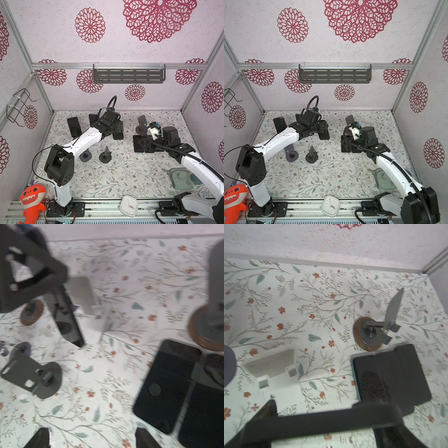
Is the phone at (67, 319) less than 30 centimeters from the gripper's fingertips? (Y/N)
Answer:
Y
